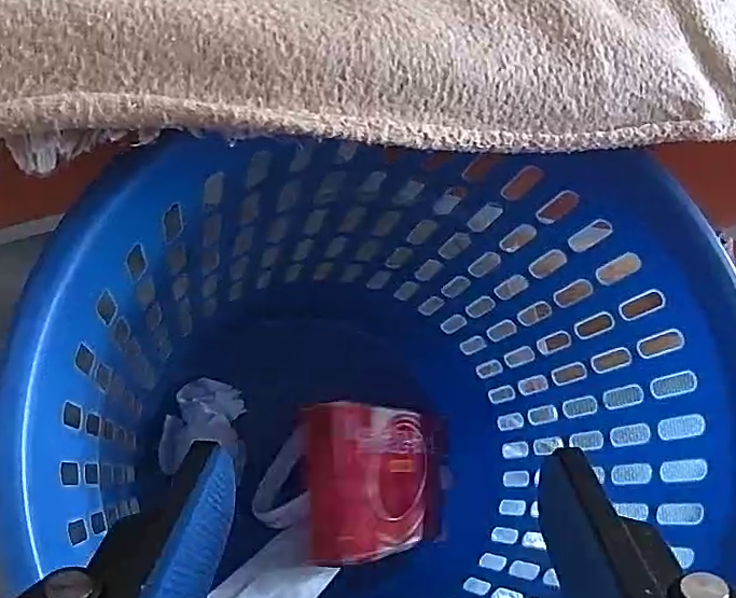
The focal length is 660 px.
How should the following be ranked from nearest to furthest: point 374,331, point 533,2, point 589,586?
point 589,586 → point 533,2 → point 374,331

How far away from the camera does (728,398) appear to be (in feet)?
0.70

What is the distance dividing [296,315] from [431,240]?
11.2 centimetres

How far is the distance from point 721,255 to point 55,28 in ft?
0.70

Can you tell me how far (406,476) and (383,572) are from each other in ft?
0.23

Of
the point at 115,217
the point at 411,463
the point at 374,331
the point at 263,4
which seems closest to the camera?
the point at 263,4

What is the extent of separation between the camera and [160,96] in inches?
4.20

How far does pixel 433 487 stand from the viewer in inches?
14.23

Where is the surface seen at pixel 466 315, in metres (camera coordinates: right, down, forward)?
(0.051, 0.008, 0.345)

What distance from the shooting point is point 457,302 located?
13.48 inches

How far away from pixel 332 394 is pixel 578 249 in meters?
0.20

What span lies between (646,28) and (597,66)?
0.03m

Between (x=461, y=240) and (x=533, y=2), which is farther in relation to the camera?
(x=461, y=240)

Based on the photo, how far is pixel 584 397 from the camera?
0.956 ft

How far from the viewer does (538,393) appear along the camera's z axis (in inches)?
12.79

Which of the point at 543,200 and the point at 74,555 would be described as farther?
the point at 543,200

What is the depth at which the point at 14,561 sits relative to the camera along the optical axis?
0.423 ft

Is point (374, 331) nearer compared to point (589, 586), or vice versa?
point (589, 586)

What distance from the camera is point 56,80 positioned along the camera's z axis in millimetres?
104

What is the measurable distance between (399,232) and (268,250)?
0.06 meters

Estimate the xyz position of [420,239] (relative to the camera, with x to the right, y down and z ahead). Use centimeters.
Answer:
(2.4, -2.7, 30.6)

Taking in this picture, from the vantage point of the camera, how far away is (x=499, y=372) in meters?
0.35

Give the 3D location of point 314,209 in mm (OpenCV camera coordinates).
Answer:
(-22, -37, 275)
